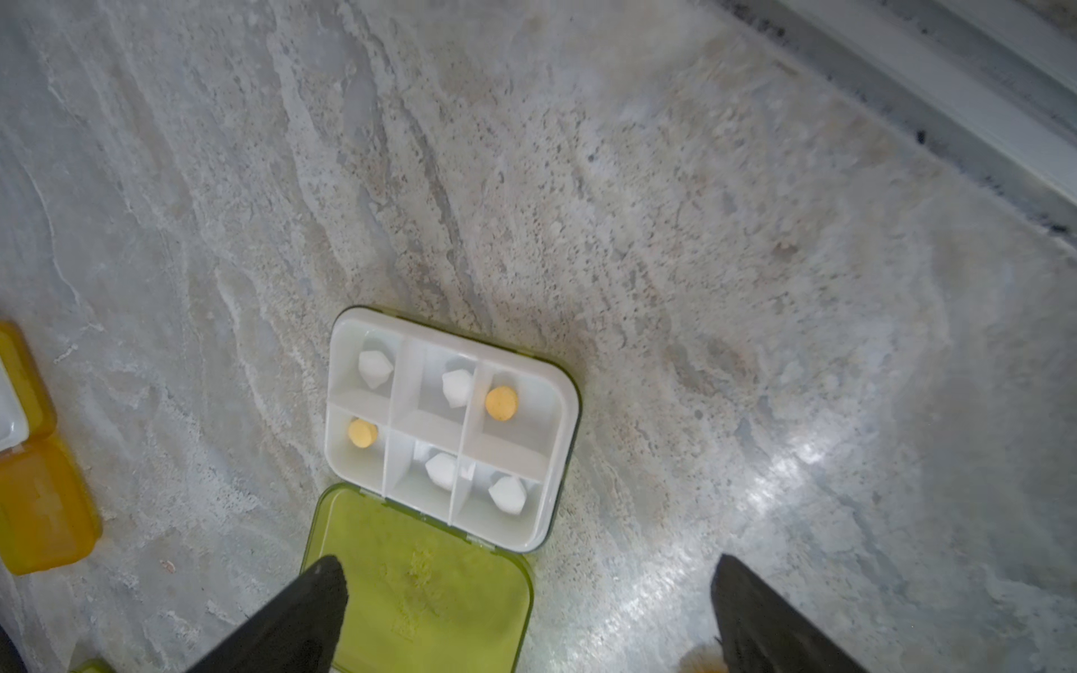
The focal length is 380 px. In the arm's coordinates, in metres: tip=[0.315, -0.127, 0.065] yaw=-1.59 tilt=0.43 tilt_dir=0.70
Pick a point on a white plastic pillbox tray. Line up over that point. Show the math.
White plastic pillbox tray: pixel (521, 447)
Going straight down, the gripper lands at: (558, 493)
Offset right in the picture ≈ -0.016 m
Offset up in the picture ≈ 0.012 m
Picture right, in the arm's axes = (cos(yaw), sin(yaw)) = (cos(-1.59), sin(-1.59)) = (-0.019, -1.000)
Picture up, in the arm's axes = (-sin(yaw), cos(yaw)) = (1.000, -0.019)
Move = offset right × picture right + offset up × picture up = -0.016 × (-0.019, -1.000) + 0.012 × (1.000, -0.019) = (0.012, 0.016) m
Target = tip + move = (0.315, -0.127) + (0.012, 0.016) = (0.327, -0.111) m
Length of the move = √(0.012² + 0.016²) = 0.02000 m
Lined up already (within 0.02 m)? 0.02000 ≥ 0.02, so no
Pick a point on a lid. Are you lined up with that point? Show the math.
Lid: pixel (443, 594)
Going straight down, the gripper lands at: (558, 493)
Offset right in the picture ≈ -0.055 m
Offset up in the picture ≈ -0.060 m
Picture right, in the arm's axes = (cos(yaw), sin(yaw)) = (cos(-1.59), sin(-1.59)) = (-0.019, -1.000)
Picture up, in the arm's axes = (-sin(yaw), cos(yaw)) = (1.000, -0.019)
Move = offset right × picture right + offset up × picture up = -0.055 × (-0.019, -1.000) + (-0.060) × (1.000, -0.019) = (-0.059, 0.056) m
Target = tip + move = (0.315, -0.127) + (-0.059, 0.056) = (0.256, -0.071) m
Length of the move = √((-0.059)² + 0.056²) = 0.081 m
Lined up (within 0.02 m)? 0.081 ≥ 0.02, so no
